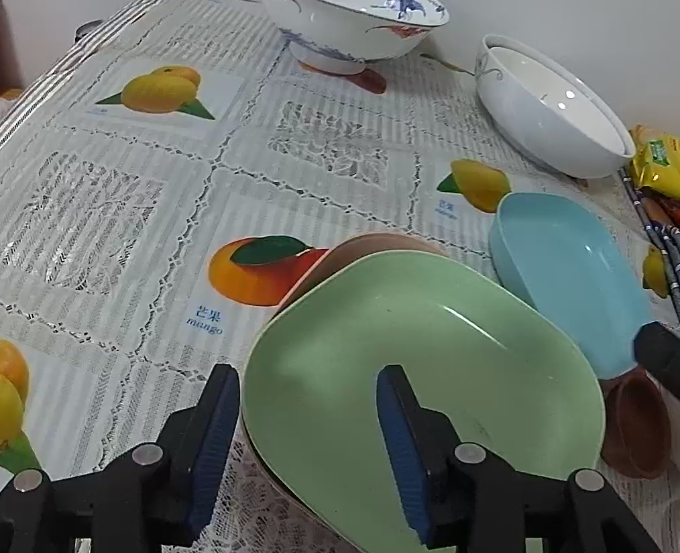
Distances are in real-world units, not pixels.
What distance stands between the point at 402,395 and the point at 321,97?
0.27 metres

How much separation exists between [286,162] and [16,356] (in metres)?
0.19

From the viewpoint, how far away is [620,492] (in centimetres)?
19.5

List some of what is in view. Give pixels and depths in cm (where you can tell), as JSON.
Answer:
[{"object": "green plate", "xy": [422, 382]}, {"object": "wide white bowl", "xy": [550, 114], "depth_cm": 28.9}, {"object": "tablecloth", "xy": [80, 221], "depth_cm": 18.4}, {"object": "blue-patterned bowl", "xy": [349, 7]}, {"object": "brown plate", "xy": [369, 248], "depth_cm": 19.6}]

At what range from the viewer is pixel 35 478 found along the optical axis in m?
0.06

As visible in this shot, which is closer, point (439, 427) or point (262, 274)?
point (439, 427)

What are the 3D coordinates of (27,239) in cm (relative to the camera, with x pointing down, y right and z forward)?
(-1.9, -16.0, 16.7)

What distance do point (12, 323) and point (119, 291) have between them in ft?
0.19

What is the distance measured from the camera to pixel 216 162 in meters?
0.23

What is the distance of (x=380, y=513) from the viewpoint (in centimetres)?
13.7

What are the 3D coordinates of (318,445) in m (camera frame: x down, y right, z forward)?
(0.065, -0.007, 0.149)

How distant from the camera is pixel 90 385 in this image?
5.74 inches

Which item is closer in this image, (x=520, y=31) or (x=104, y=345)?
(x=104, y=345)

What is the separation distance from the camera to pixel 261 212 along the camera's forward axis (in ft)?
0.73

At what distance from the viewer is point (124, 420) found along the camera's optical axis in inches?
5.67

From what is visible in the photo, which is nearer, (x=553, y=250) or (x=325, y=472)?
(x=325, y=472)

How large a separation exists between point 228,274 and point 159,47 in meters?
0.23

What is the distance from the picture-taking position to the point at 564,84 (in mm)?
402
